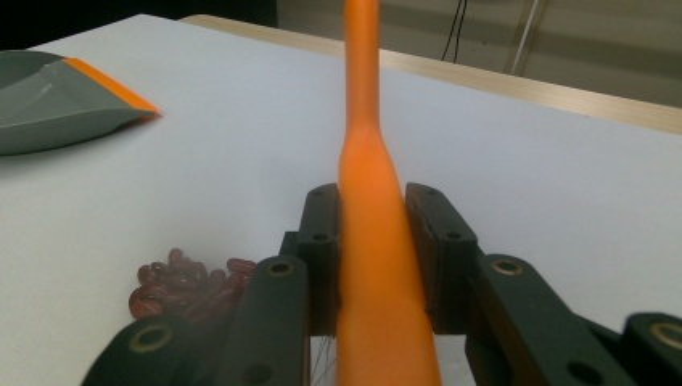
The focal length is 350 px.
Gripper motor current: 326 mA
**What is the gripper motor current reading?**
326 mA

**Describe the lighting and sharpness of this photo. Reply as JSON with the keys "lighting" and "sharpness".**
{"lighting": "dim indoor light", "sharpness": "slightly soft"}

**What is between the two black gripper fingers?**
A smooth orange handle-like object is between the gripper fingers.

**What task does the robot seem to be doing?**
Sweeping up small dark red beans

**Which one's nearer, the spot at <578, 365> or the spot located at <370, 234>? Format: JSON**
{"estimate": "spot at <578, 365>"}

